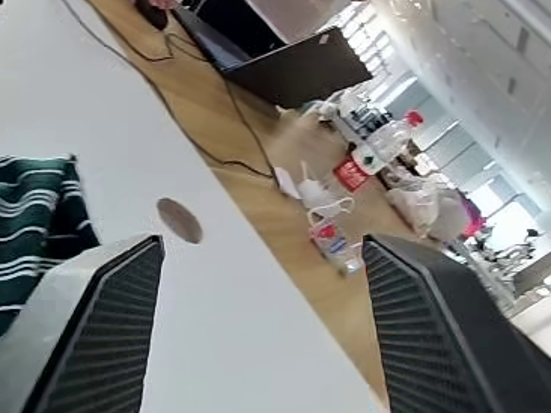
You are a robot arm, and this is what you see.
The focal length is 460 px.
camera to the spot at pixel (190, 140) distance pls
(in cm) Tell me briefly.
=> Somewhere near 52.3 cm.
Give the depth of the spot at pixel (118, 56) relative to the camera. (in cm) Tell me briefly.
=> About 53.1 cm from the camera.
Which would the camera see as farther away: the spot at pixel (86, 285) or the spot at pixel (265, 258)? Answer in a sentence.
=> The spot at pixel (265, 258) is deeper.
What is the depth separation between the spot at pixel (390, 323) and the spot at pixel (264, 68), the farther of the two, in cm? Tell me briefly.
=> Just about 79.3 cm.
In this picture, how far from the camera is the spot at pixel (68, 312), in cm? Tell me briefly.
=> Roughly 6.5 cm.
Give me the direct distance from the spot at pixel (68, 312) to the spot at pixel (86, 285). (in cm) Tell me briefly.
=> ~0.6 cm
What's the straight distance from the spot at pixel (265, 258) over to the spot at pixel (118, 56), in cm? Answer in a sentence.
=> They're about 29.3 cm apart.
